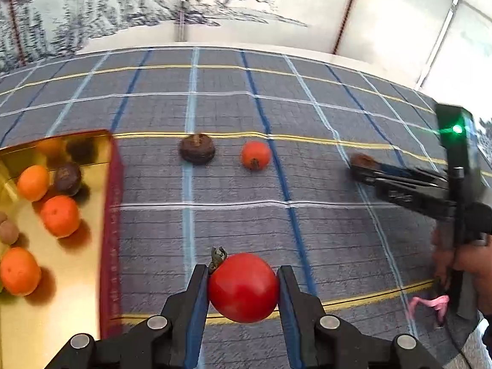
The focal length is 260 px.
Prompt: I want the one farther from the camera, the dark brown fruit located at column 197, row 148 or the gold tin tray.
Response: The dark brown fruit.

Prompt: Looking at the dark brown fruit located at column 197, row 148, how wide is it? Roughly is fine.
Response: Around 4 centimeters.

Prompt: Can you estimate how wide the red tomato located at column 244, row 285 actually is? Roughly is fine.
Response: Around 3 centimeters.

